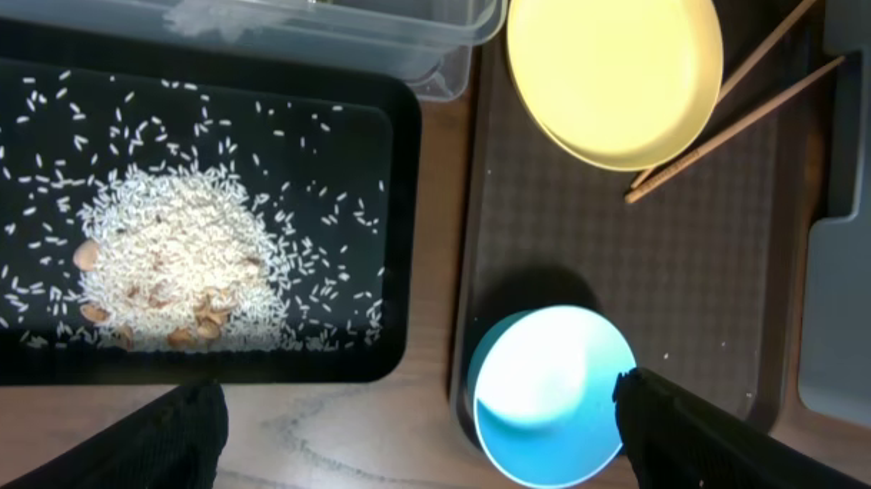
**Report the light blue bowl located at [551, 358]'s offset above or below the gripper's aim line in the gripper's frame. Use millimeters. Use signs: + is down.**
163

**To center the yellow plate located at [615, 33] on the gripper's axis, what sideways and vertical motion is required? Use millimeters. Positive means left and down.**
(-156, -53)

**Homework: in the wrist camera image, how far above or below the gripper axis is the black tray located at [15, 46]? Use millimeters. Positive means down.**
-53

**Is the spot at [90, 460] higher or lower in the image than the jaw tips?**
Lower.

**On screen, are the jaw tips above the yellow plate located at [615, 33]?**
Nope.

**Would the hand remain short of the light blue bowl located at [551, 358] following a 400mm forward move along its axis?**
Nope.

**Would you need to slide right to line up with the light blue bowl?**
Yep.

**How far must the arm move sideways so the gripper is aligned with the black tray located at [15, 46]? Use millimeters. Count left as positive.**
225

